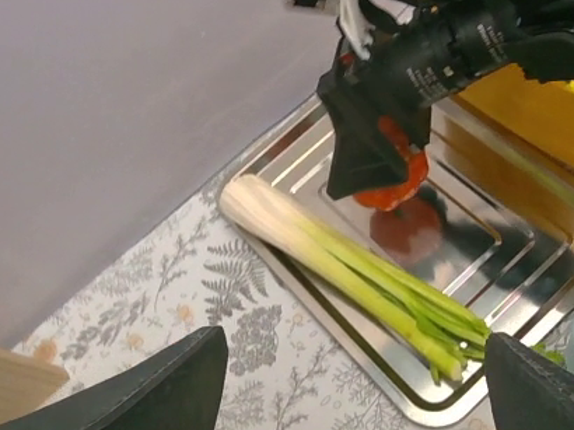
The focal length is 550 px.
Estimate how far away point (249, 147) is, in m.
0.62
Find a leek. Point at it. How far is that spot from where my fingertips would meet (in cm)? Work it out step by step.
Where the fingertips would meet: at (353, 343), depth ≈ 14.9 cm
Leek: at (448, 335), depth ≈ 46.8 cm
Ahead = object depth - fingertip depth = 46.8 - 14.9 = 31.9 cm
Right of the fingertips ≈ 7.8 cm
Down from the fingertips ≈ 3.2 cm
Distance = √(ahead² + right² + down²) = √(31.9² + 7.8² + 3.2²) = 33.0 cm
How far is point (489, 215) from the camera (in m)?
0.51
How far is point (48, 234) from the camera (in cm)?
53.8
